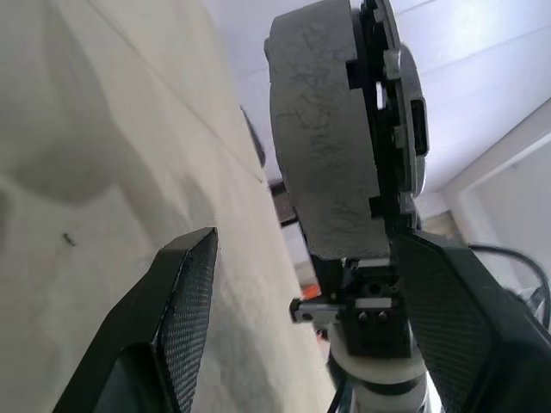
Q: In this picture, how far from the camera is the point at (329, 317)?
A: 0.179 meters
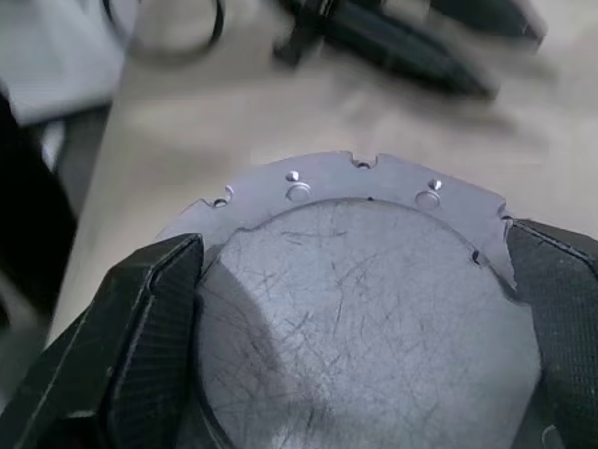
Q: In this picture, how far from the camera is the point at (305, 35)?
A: 0.203 meters
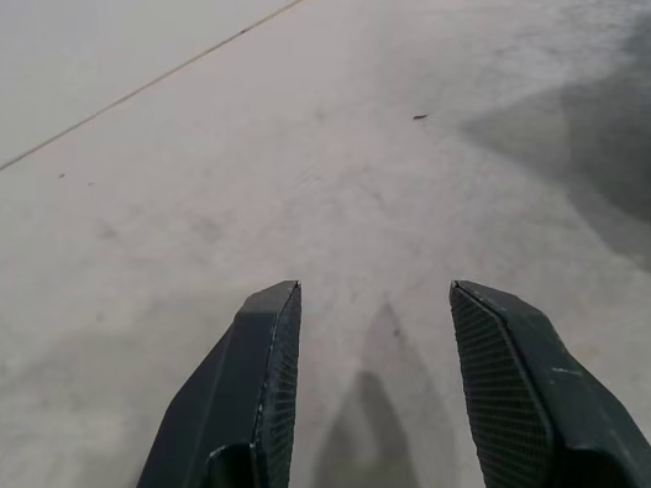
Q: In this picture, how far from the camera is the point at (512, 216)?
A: 0.153 meters
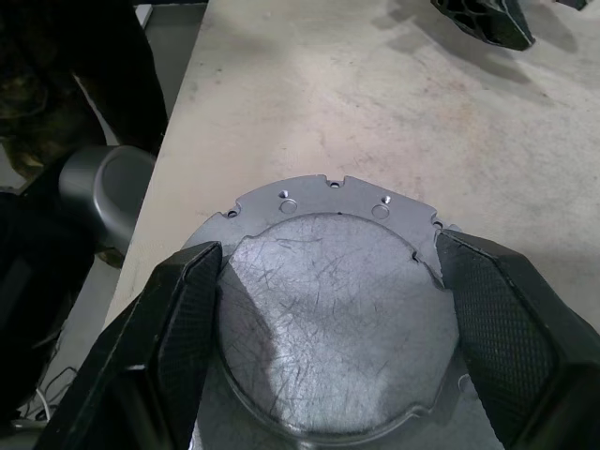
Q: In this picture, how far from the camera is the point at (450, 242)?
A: 0.094 meters
